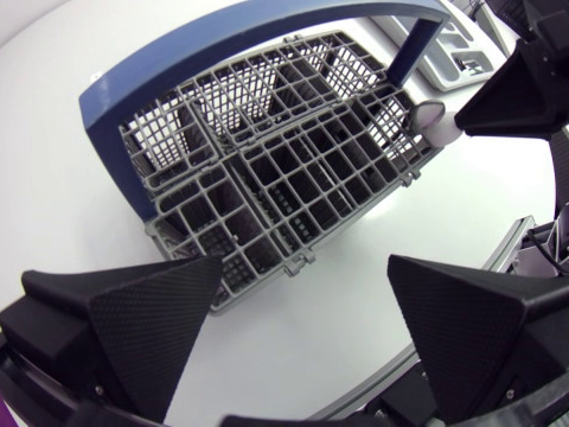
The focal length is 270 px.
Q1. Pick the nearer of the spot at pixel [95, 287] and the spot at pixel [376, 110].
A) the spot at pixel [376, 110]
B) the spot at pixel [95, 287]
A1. B) the spot at pixel [95, 287]

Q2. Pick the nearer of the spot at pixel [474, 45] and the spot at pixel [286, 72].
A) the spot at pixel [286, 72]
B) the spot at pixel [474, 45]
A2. A) the spot at pixel [286, 72]

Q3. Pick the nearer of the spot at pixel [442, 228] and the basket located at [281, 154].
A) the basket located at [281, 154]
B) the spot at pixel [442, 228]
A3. A) the basket located at [281, 154]

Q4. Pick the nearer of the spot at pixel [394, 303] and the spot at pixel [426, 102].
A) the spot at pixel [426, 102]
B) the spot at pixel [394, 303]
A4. A) the spot at pixel [426, 102]

